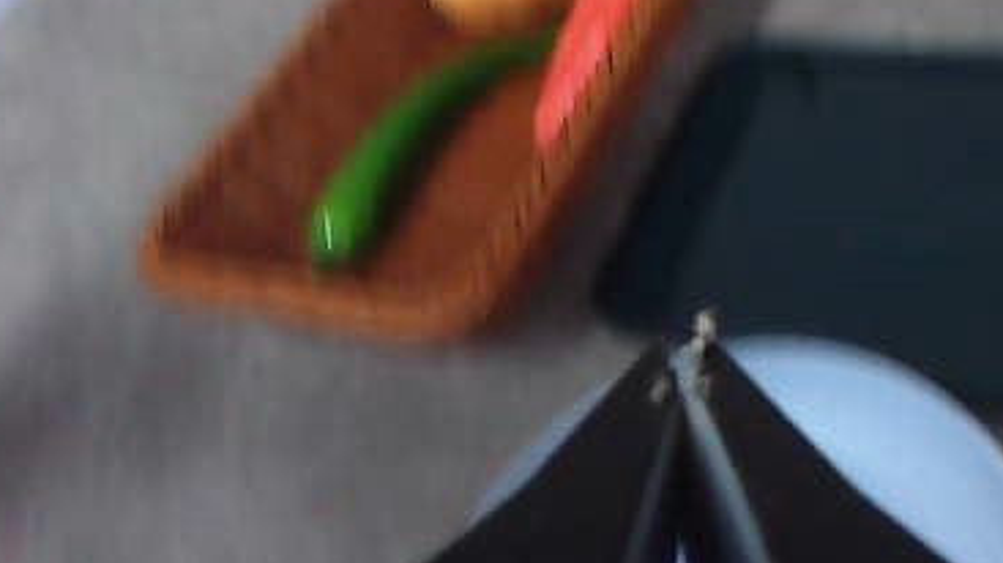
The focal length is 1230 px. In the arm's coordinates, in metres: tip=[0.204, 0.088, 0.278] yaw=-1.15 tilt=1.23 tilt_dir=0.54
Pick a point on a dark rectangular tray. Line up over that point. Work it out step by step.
Dark rectangular tray: pixel (1001, 225)
Going straight down, the gripper lands: below the image
Gap right in the image ≈ 0.044 m
Gap up in the image ≈ 0.241 m
Image right, in the arm's axes = (cos(yaw), sin(yaw)) = (cos(-1.15), sin(-1.15)) = (0.408, -0.913)
Image up, in the arm's axes = (-sin(yaw), cos(yaw)) = (0.913, 0.408)
Move = gap right · image right + gap up · image up = 0.044 · (0.408, -0.913) + 0.241 · (0.913, 0.408) = (0.238, 0.058) m
New position = tip + move = (0.204, 0.088) + (0.238, 0.058) = (0.442, 0.146) m
Distance to move = √(0.238² + 0.058²) = 0.245 m
Already lined up (within 0.02 m)? 0.245 ≥ 0.02, so no
